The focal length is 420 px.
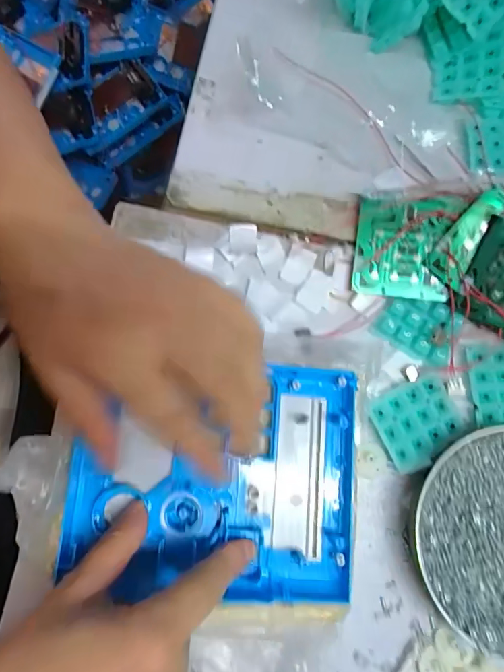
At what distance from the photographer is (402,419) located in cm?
28.9

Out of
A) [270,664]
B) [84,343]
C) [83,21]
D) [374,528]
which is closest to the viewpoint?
[84,343]

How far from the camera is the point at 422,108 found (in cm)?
33.8

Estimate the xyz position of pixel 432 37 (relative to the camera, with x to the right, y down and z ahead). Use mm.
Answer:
(149, -246, 348)

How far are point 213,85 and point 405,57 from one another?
163 mm

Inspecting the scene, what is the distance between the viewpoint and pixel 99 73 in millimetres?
750

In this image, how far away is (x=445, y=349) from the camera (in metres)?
0.300

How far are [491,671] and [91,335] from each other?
31.6cm

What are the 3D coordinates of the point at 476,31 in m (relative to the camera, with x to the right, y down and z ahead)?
(0.169, -0.229, 0.318)

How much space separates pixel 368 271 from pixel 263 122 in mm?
146

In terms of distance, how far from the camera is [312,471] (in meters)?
0.261

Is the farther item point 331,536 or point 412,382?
point 412,382

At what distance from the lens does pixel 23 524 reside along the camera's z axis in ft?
0.797

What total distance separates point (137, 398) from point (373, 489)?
7.21 inches

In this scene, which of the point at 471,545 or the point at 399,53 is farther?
the point at 399,53

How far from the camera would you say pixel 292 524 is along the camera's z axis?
0.828ft

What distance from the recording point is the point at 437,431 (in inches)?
11.45

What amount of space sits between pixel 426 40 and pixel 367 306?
23.5 centimetres

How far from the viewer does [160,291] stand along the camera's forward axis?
19.4cm

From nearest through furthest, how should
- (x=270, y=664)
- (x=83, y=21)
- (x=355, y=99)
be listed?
(x=270, y=664)
(x=355, y=99)
(x=83, y=21)

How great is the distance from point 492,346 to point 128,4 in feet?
2.775

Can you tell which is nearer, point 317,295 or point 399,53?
point 317,295

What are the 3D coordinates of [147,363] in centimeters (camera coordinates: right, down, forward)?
(-4.6, 1.2, 18.4)
